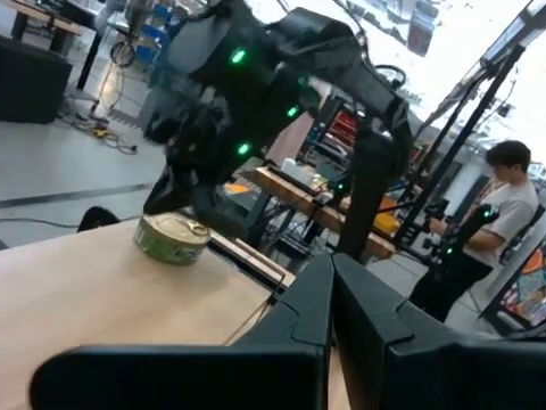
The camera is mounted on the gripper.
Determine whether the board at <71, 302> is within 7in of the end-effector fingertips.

No

